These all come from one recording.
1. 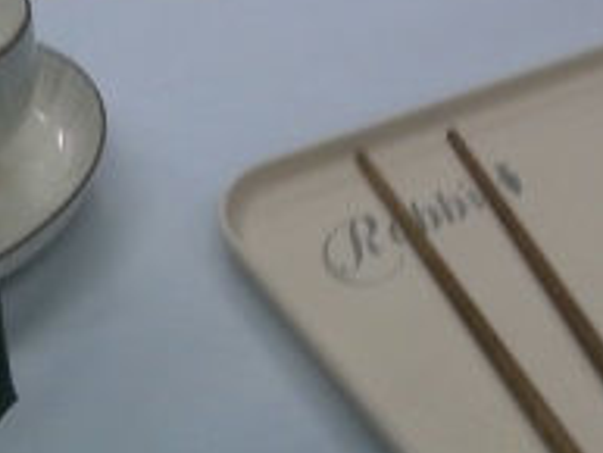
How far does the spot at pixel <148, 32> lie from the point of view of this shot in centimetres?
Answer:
36.5 centimeters
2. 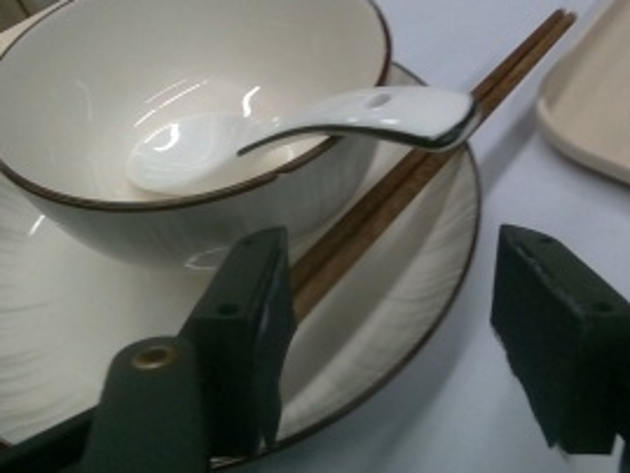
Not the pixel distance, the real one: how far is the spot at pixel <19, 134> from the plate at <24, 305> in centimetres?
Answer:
6.2 centimeters
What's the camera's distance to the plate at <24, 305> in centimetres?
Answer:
17.7 centimeters
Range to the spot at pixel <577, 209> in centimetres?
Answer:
18.7 centimeters
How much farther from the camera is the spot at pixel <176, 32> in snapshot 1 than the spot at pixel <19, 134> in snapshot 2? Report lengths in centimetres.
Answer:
22.0 centimeters
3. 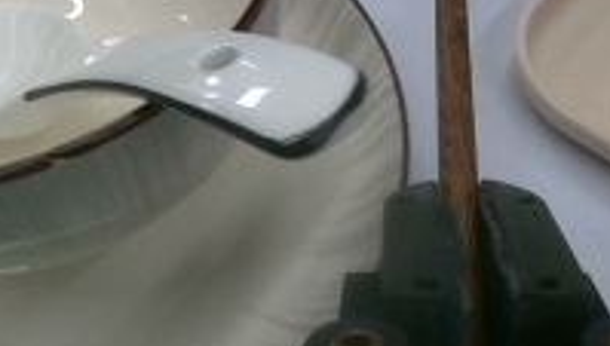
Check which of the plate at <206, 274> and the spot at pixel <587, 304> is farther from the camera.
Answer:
the plate at <206, 274>
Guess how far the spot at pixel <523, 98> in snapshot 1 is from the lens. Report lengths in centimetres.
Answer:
33.4 centimeters
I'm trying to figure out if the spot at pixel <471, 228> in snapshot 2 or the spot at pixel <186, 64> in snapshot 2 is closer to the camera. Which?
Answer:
the spot at pixel <471, 228> in snapshot 2
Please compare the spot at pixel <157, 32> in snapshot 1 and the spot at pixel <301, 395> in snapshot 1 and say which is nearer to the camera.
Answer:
the spot at pixel <301, 395> in snapshot 1
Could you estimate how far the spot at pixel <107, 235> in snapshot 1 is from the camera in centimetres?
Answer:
25.0 centimeters
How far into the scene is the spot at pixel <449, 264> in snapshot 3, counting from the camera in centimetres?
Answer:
7.8 centimeters
